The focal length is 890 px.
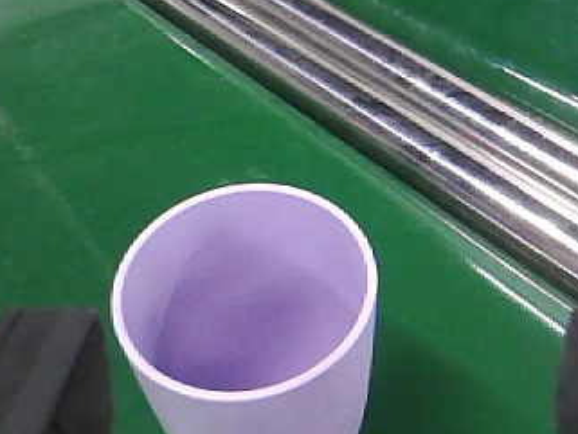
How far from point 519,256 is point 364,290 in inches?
5.90

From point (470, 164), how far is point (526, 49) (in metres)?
0.094

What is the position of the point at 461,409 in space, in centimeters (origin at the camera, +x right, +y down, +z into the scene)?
(6.6, 7.3, 34.6)

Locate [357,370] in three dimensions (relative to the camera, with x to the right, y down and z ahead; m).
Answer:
(0.020, 0.044, 0.264)

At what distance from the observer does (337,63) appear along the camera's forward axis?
48.5 centimetres

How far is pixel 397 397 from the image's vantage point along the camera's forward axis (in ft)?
1.154

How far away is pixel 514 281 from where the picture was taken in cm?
38.0

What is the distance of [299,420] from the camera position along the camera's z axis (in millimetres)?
257

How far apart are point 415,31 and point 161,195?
177mm

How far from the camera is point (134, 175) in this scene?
443 millimetres

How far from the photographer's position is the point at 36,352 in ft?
0.342

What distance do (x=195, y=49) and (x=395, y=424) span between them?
25.4 centimetres

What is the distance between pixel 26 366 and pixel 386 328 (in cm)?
28.0

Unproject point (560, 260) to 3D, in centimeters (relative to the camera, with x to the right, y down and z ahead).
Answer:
(11.9, 1.9, 38.8)

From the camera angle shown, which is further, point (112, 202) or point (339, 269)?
point (112, 202)

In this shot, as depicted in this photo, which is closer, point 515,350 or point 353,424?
point 353,424

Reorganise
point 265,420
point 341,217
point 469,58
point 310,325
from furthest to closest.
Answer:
point 469,58
point 310,325
point 341,217
point 265,420

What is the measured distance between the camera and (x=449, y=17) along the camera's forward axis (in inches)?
19.83

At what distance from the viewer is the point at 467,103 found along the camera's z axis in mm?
456

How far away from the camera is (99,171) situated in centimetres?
44.6

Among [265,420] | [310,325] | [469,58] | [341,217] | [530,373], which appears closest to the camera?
[265,420]

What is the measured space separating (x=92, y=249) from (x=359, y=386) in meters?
0.181
